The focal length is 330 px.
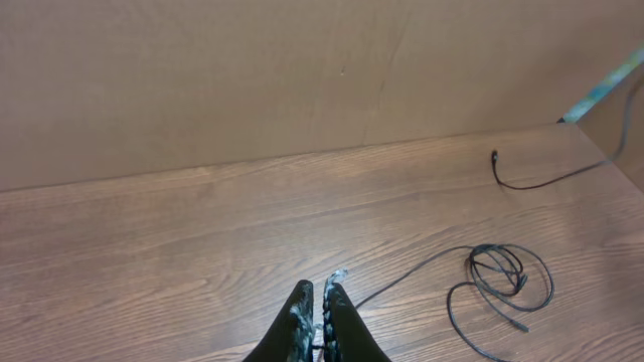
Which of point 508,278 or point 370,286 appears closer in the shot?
point 370,286

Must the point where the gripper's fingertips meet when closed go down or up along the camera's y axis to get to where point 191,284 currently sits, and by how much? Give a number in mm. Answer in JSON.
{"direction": "down", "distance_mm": 148}

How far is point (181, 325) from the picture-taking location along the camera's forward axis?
0.54 meters

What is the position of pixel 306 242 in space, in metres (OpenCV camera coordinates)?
(-0.034, 0.123, 0.655)

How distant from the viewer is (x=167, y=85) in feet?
1.78

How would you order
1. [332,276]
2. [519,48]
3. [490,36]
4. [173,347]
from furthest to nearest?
[519,48]
[490,36]
[332,276]
[173,347]

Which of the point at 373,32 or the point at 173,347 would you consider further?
the point at 373,32

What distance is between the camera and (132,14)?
0.44 m

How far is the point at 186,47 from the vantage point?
1.640 feet

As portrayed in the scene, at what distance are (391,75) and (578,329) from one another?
621 mm

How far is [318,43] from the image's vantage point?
1.835 ft

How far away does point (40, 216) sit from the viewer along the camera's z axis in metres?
0.60

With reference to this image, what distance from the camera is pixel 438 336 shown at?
23.12 inches

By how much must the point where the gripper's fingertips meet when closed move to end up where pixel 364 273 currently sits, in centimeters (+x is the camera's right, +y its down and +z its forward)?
(8.2, 14.4, 54.1)

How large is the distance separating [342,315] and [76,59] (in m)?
0.57

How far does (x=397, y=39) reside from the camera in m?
0.60

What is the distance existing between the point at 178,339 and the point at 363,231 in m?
0.39

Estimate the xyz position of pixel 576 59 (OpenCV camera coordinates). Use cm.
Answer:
(61.7, -29.7, 79.0)

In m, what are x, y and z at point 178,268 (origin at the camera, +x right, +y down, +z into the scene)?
(-0.261, 0.158, 0.587)

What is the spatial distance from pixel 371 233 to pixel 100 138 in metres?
0.55

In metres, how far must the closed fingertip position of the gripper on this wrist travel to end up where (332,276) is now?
0.54

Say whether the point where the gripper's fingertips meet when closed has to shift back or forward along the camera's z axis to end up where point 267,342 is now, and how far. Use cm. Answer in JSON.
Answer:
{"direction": "back", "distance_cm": 3.6}

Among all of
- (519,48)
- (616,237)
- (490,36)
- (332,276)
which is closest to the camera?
(332,276)

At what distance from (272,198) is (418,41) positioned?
42.6 cm

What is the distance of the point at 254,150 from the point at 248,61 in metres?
0.23

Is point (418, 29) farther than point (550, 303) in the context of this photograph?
No

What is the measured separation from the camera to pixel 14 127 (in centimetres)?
52.7
